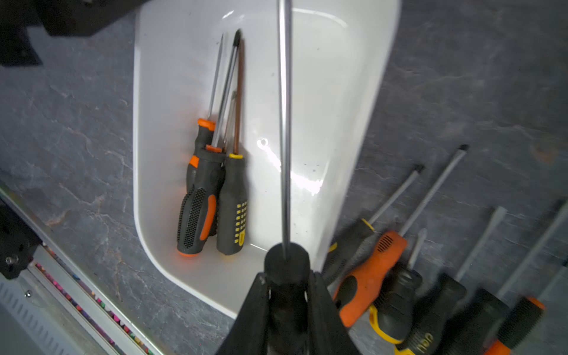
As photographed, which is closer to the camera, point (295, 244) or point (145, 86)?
point (295, 244)

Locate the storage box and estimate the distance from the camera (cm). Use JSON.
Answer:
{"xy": [325, 92], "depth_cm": 17.2}

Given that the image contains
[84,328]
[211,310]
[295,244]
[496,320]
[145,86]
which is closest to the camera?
[295,244]

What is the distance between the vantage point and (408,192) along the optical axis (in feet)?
0.64

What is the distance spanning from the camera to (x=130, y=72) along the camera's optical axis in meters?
0.24

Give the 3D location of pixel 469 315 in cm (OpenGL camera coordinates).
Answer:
(16.8, -12.1, -18.1)

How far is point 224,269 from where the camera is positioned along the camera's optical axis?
186mm

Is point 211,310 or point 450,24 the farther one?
point 211,310

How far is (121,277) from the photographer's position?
253mm

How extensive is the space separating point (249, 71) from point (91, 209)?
266mm

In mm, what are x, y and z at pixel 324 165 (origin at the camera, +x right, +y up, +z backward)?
(37, 7, -184)

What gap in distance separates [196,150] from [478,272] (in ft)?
0.95

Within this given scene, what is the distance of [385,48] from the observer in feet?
0.30

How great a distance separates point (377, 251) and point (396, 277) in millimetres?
25

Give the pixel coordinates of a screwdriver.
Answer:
(285, 122)

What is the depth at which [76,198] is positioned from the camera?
26.1 centimetres

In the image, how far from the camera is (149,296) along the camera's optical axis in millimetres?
247

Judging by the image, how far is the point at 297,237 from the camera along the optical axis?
200mm

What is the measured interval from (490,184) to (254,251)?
0.769 feet
